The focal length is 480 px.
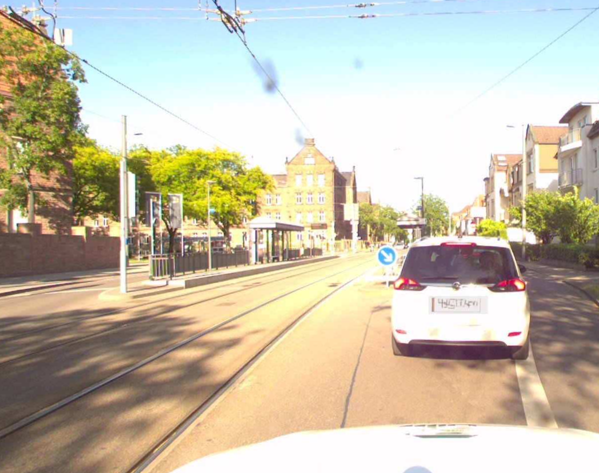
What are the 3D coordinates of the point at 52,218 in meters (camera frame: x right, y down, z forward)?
(-17.89, -1.33, 43.96)

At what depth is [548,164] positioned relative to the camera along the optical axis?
146ft

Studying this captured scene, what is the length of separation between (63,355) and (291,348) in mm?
3242

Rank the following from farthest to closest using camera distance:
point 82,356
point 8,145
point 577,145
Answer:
point 8,145 > point 577,145 > point 82,356

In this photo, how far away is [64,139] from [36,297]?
2341cm

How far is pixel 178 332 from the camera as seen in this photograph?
9.69 meters

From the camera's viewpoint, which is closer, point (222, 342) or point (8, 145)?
point (222, 342)

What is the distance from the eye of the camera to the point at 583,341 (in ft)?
21.7

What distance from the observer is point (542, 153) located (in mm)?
44756

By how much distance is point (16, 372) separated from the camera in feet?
24.0

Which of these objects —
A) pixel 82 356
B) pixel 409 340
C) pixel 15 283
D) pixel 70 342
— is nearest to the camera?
pixel 409 340

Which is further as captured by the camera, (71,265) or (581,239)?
(71,265)

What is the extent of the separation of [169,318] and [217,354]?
441 cm

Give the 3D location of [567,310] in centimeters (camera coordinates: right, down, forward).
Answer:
(595, 165, 967)

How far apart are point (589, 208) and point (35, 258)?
33.1 m

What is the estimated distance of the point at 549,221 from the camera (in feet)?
90.4

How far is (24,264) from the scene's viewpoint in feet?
95.6

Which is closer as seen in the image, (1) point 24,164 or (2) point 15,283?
(2) point 15,283

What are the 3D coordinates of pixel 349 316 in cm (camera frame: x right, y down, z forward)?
(114, 166, 1022)

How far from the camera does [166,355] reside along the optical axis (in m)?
7.61

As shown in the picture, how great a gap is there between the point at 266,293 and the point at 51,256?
19.1 meters

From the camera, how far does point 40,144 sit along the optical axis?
1444 inches

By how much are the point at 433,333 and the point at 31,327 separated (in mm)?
8810
